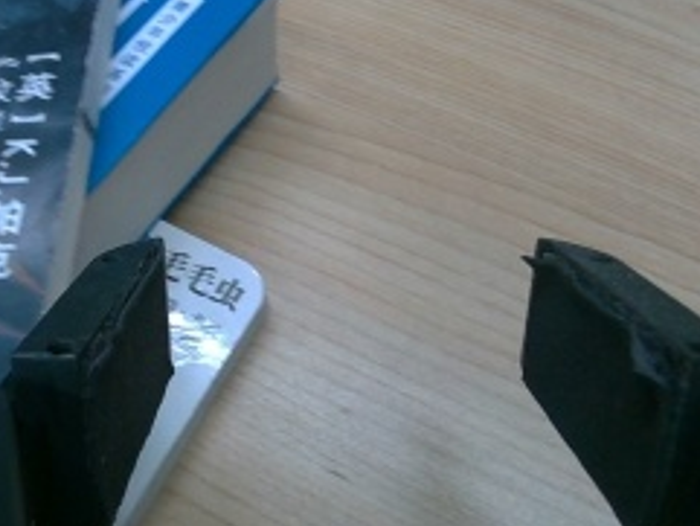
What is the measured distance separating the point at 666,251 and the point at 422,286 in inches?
2.61

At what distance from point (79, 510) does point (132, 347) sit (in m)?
0.020

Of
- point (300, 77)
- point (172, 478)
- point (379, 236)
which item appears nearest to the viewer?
point (172, 478)

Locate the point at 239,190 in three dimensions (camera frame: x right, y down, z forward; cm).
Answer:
(-3.2, -2.1, 18.1)

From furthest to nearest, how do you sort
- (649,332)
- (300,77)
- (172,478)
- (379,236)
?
(300,77) > (379,236) > (172,478) > (649,332)

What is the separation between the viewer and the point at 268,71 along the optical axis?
0.604 ft

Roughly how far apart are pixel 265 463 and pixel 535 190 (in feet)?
0.344

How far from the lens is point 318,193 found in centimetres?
18.1

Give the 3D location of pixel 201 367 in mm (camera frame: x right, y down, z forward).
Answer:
(-35, 24, 145)

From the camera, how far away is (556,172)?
0.610ft

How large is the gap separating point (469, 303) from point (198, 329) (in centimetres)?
6.9

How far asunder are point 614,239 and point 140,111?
0.127 meters

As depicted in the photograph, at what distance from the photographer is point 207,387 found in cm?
14.3

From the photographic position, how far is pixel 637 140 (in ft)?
0.630

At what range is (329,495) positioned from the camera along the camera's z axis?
14.5cm

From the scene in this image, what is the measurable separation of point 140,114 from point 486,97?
110 millimetres

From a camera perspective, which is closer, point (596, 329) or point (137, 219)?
point (596, 329)

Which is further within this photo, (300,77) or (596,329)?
(300,77)

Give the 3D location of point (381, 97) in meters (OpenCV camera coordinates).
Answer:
(0.010, -0.052, 0.197)

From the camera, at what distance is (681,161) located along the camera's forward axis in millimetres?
189

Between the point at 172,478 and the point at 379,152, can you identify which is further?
the point at 379,152

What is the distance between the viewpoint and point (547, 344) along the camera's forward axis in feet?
0.293

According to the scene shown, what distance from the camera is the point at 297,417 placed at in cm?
15.2
